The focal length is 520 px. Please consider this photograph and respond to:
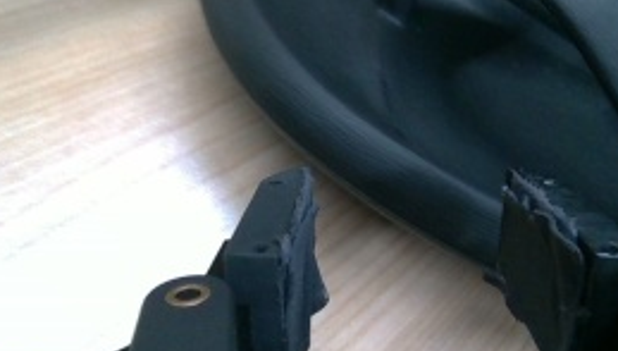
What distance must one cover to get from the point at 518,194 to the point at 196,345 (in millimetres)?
66

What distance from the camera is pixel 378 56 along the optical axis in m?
0.172

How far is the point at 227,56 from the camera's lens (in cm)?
14.4

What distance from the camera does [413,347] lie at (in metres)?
0.143

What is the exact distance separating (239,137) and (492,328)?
96 millimetres

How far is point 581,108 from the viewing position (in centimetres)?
16.7

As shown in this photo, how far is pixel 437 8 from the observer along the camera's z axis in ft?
0.600

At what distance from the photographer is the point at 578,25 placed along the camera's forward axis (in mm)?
107

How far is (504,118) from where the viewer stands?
170 mm

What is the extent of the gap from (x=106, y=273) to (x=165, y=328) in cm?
7.3

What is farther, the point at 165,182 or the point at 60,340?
the point at 165,182

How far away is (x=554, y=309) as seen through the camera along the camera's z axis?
0.080 metres

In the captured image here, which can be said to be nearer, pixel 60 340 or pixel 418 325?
pixel 60 340

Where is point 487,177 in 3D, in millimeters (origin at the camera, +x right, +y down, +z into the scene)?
(55, 1, 155)

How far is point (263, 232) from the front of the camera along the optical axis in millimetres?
80

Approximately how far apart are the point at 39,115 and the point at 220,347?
0.108m

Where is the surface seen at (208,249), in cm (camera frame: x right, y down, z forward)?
(-2.6, 2.0, 14.0)

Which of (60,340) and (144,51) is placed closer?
(60,340)

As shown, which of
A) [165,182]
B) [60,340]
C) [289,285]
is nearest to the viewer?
[289,285]

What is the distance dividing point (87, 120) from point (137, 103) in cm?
1.4

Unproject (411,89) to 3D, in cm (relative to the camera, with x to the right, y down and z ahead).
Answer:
(3.4, -2.8, 16.9)

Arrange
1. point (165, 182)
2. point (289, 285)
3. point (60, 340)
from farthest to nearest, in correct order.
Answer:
point (165, 182)
point (60, 340)
point (289, 285)

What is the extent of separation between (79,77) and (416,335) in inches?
4.70
